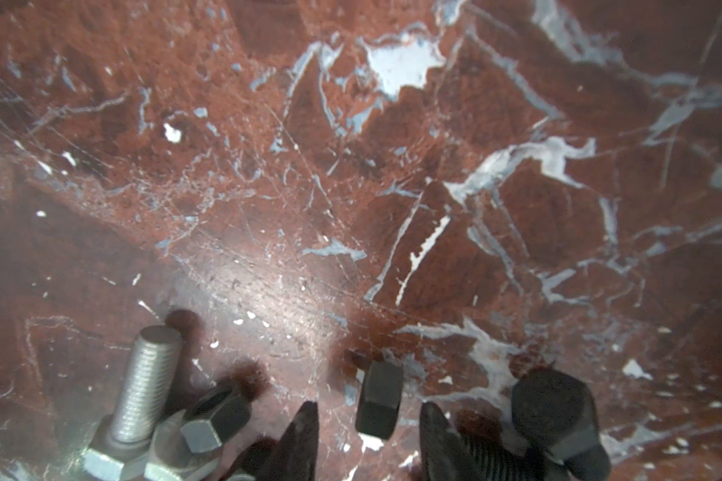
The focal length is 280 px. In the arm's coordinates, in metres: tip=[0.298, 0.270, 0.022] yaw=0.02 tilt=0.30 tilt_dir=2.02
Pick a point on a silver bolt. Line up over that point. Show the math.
Silver bolt: at (156, 348)
Spot straight below the gripper: (368, 413)
Gap right in the image: about -0.075 m
Gap up in the image: about 0.017 m
Image right, in the arm's axes = (cos(yaw), sin(yaw)) = (cos(0.02), sin(0.02)) = (1.000, 0.020)
Image up, in the arm's axes = (-sin(yaw), cos(yaw)) = (-0.020, 1.000)
Move = gap right * image right + gap up * image up = -0.075 * (1.000, 0.020) + 0.017 * (-0.020, 1.000) = (-0.075, 0.016) m
New position = tip + move = (0.298, 0.270) + (-0.075, 0.016) = (0.223, 0.286) m
Distance to move = sqrt((-0.075)^2 + 0.016^2) = 0.077 m
Lined up before the move (within 0.02 m)? 0.077 >= 0.02, so no
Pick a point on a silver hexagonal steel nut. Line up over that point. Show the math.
Silver hexagonal steel nut: at (218, 416)
Spot straight below the gripper: (368, 413)
Gap right in the image: about -0.051 m
Gap up in the image: about -0.001 m
Image right, in the arm's axes = (cos(yaw), sin(yaw)) = (cos(0.02), sin(0.02)) = (1.000, 0.020)
Image up, in the arm's axes = (-sin(yaw), cos(yaw)) = (-0.020, 1.000)
Move = gap right * image right + gap up * image up = -0.051 * (1.000, 0.020) + (-0.001) * (-0.020, 1.000) = (-0.051, -0.002) m
New position = tip + move = (0.298, 0.270) + (-0.051, -0.002) = (0.247, 0.268) m
Distance to move = sqrt((-0.051)^2 + (-0.002)^2) = 0.051 m
Lined up before the move (within 0.02 m)? 0.051 >= 0.02, so no
